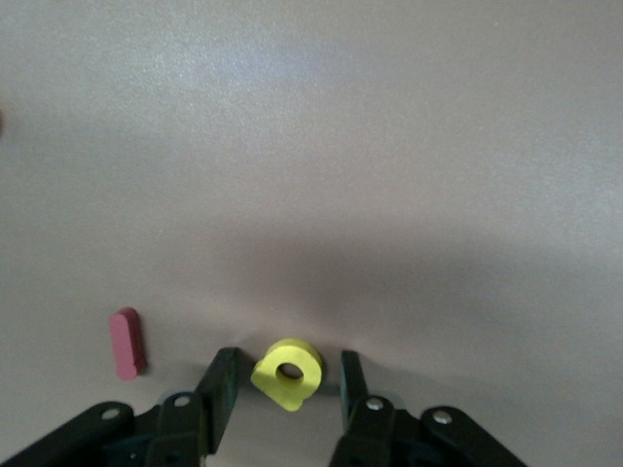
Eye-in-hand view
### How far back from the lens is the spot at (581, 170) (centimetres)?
The depth is 14.1 cm.

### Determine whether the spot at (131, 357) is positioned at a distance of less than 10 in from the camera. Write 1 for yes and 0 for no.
1

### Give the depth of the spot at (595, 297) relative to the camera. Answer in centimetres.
Roughly 14.9 cm from the viewpoint.

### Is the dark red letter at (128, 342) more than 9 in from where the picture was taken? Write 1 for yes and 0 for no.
0

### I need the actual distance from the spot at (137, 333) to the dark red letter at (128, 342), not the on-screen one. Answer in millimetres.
It comes to 6 mm.

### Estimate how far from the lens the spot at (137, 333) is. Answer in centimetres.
Approximately 15.3 cm.

